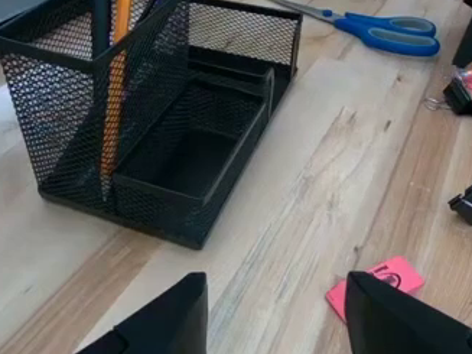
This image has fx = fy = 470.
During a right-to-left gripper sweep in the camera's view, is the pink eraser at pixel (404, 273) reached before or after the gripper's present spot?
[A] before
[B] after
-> A
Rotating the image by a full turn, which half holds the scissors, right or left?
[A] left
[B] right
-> B
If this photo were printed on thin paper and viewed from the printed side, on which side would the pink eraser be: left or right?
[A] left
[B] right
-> B
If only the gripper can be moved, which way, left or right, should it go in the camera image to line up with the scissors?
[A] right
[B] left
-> A
